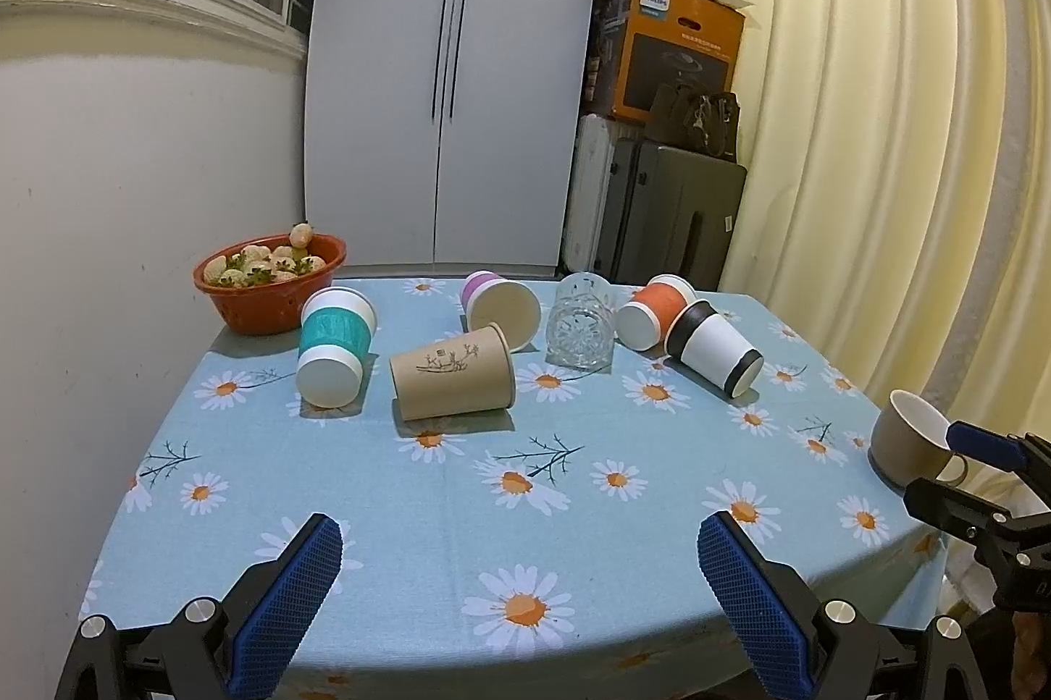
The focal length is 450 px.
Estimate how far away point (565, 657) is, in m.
0.21
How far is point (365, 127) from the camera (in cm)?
133.0
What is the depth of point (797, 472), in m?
0.35
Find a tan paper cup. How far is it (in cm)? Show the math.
Pixel: (466, 371)
Edge pixels: (395, 390), (511, 363)
Apparent size = sqrt((511 - 395)**2 + (390 - 363)**2) = 119 px
Real size ~ 8.9 cm
Depth = focal length * real size / apparent size = 450 * 8.9 / 119 = 33.7 cm
